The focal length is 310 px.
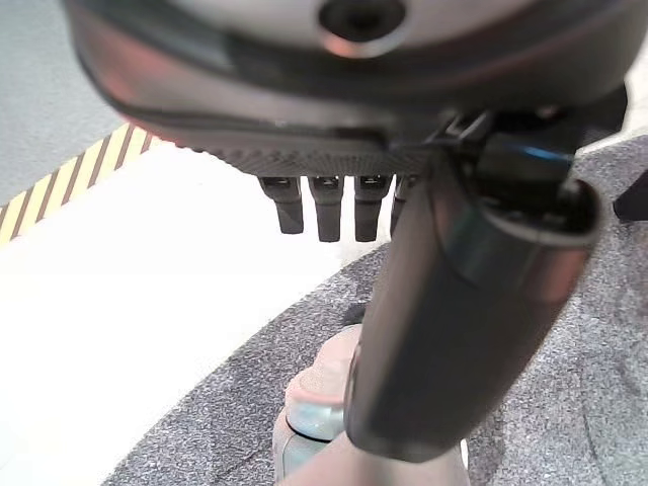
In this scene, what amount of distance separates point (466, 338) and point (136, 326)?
59.2 centimetres

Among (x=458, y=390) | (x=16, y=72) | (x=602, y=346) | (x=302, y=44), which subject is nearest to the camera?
(x=302, y=44)

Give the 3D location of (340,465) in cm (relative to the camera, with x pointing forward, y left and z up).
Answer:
(9.5, 0.0, -6.6)

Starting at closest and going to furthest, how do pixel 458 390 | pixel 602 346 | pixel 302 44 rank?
pixel 302 44 → pixel 458 390 → pixel 602 346

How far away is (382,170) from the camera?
79 millimetres

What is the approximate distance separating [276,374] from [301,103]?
1.618 feet

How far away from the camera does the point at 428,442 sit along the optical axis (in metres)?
0.079

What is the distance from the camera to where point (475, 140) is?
0.052 m

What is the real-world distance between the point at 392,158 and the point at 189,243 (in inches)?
21.16

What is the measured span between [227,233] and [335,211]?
39.8cm

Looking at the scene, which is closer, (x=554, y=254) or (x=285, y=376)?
(x=554, y=254)

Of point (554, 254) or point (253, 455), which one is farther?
point (253, 455)

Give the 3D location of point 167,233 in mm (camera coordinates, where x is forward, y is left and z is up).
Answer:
(536, 302, 38)

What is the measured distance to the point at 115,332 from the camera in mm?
513

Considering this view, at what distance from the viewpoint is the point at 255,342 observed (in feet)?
1.627

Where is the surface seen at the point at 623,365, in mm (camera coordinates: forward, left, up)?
(457, -425, -165)

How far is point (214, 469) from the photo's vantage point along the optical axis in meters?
0.466

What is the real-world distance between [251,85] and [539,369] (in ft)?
1.814

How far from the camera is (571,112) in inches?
1.96

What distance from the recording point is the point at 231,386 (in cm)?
48.6

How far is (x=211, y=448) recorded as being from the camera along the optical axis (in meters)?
0.472

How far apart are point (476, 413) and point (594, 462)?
0.568 meters
